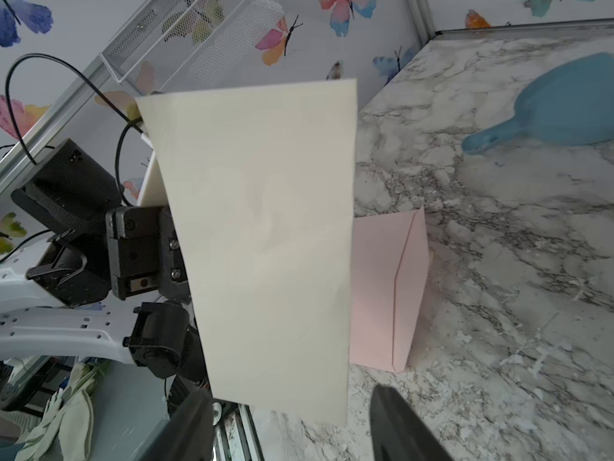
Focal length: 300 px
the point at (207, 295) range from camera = 149 millimeters.
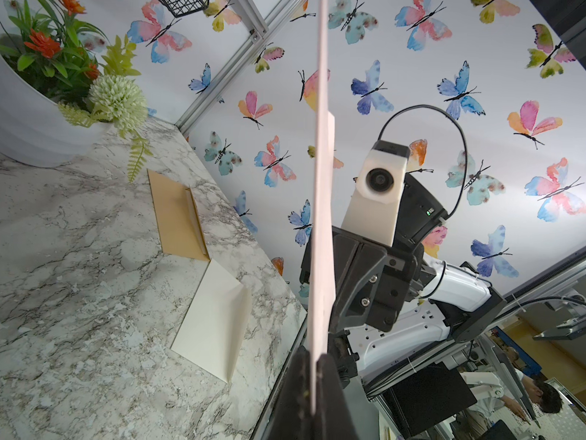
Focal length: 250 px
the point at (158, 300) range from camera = 407 millimeters.
